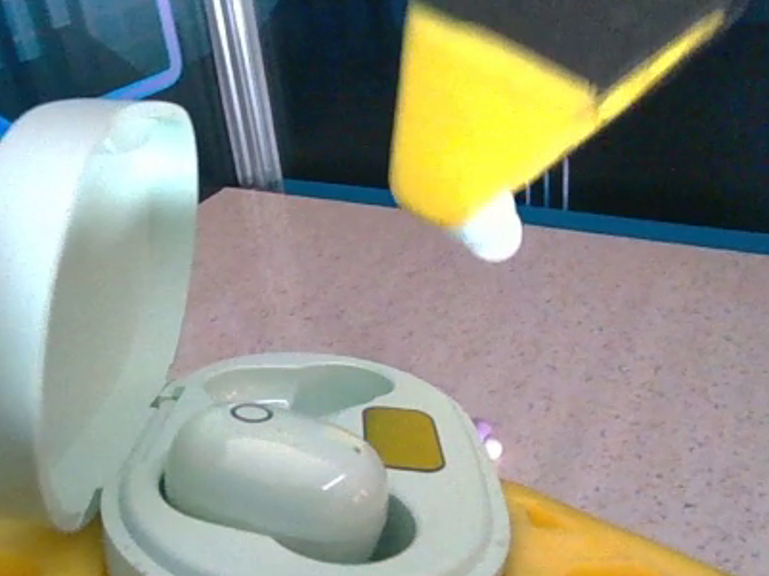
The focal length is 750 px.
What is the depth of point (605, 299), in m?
0.555
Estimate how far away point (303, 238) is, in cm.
73.1
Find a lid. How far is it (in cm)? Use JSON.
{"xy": [54, 251], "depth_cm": 5.3}
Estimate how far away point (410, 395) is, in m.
0.092
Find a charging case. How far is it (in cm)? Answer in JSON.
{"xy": [62, 410], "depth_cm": 7.4}
